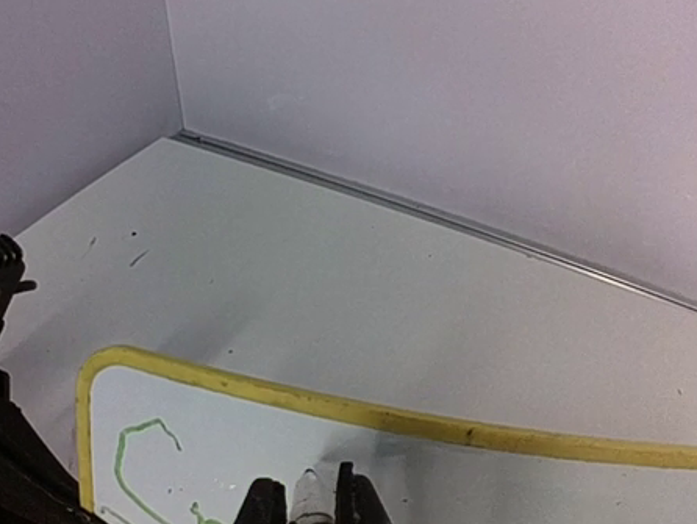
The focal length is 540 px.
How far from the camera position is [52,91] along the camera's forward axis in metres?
0.50

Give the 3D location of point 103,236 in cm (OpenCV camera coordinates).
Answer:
(-25.2, -2.4, 51.6)

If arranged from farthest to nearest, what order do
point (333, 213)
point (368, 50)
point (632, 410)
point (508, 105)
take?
point (333, 213) > point (368, 50) > point (508, 105) > point (632, 410)

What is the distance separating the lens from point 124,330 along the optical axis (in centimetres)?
42.4

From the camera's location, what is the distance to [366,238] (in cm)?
52.1

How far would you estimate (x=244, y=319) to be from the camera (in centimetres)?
44.1

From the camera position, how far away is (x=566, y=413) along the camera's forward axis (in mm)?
371

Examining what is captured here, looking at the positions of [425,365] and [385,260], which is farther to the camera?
[385,260]

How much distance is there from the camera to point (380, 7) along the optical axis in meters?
0.47

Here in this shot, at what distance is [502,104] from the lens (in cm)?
46.7

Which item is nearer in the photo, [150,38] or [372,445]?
[372,445]

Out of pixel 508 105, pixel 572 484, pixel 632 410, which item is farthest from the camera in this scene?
pixel 508 105

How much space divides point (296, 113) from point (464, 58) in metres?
0.22

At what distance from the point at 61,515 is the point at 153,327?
0.879 ft

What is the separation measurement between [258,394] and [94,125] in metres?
0.53

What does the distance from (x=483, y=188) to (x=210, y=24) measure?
365 mm

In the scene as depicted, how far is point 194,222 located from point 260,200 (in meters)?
0.07

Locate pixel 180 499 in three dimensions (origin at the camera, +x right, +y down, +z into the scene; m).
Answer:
(-0.057, 0.084, 0.169)

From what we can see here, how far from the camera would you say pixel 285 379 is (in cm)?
39.4

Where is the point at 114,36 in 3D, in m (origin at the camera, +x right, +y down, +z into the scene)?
(-0.268, -0.259, 0.542)

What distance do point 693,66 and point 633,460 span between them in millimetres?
358

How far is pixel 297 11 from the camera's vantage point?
0.51 metres

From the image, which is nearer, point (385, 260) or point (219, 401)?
point (219, 401)
